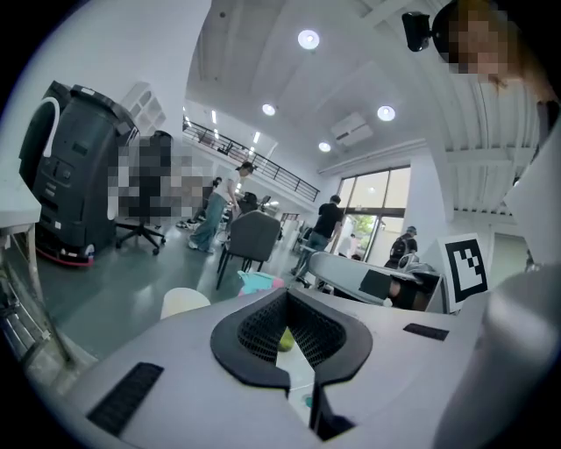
If I'm looking through this camera, how far away is the spray bottle at [259, 281]? A rough figure will do.

I'd say 0.2 m.

If I'm looking through this camera, how far away is the spot at [378, 242]? A rough figure will do.

I'd say 3.7 m.

If I'm looking through this camera, how far away is the spot at [365, 240]? A rough figure will do.

I'd say 4.1 m.

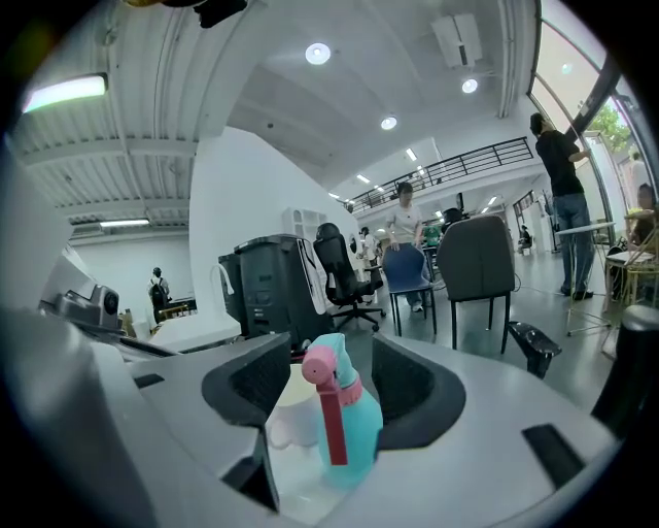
If I'm looking through this camera, how far away is the spot at [375, 220]? A rough figure will do.

I'd say 6.1 m.

If I'm looking through this camera, how far away is the spot at [366, 347]? A rough figure will do.

I'd say 1.2 m.

If I'm looking through this camera, how far away is the spot at [330, 155]? A rough figure will do.

I'd say 6.1 m.

